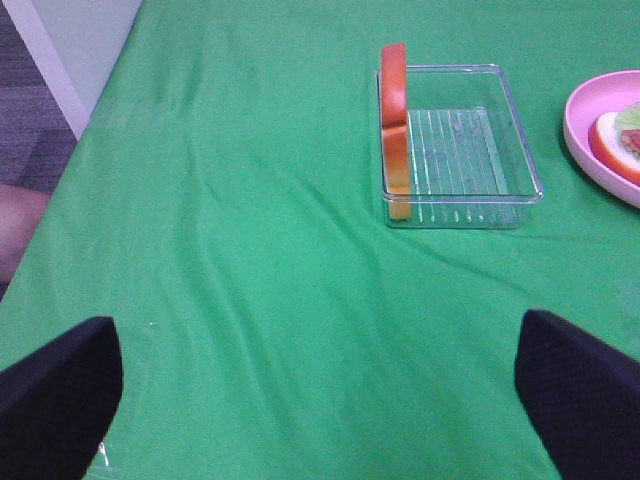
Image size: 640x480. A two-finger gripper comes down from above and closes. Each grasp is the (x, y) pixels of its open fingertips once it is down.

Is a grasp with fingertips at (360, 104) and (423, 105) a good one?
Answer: Yes

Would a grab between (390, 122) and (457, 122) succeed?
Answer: No

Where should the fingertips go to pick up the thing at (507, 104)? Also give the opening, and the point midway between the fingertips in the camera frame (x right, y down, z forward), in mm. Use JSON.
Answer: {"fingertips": [[487, 145], [533, 148]], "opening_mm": 44, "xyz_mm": [189, -70, 489]}

